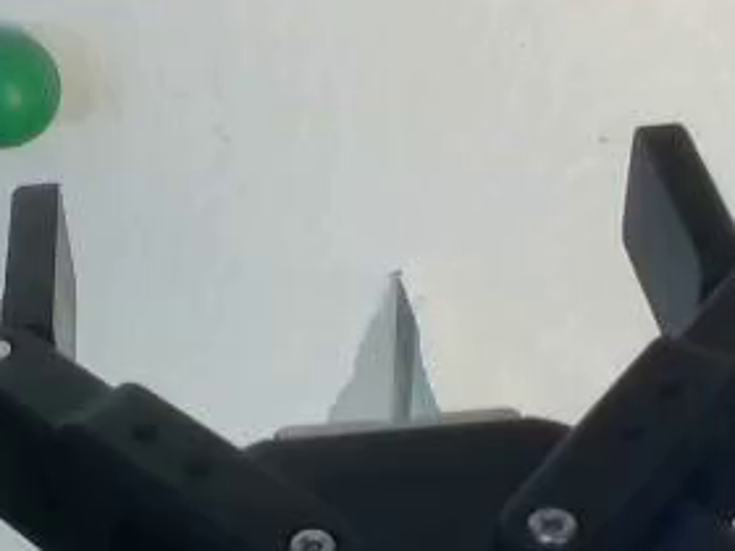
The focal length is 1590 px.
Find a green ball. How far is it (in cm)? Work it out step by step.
Location: (3, 74)
Edges: (2, 30), (2, 145)
Size in pixels = 145 - 30 = 115 px
True size ≈ 4.2 cm
Depth = focal length * true size / size in pixels = 1590 * 4.2 / 115 = 58.1 cm
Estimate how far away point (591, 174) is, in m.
0.652
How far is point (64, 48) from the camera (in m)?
0.612
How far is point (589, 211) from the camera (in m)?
0.667
